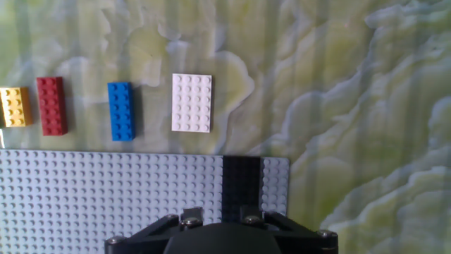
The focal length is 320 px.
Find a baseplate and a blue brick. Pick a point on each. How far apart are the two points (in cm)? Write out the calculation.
Baseplate: pixel (82, 197), depth ≈ 28.2 cm
Blue brick: pixel (121, 113), depth ≈ 25.9 cm
Offset in the image plane ≈ 8.5 cm
Depth offset = 28.2 - 25.9 = 2.3 cm
Distance = sqrt(offset in the image plane^2 + depth offset^2) = sqrt(8.5^2 + 2.3^2) = 8.8 cm
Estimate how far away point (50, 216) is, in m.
0.284
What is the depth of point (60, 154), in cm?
27.2
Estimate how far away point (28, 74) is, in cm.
26.3
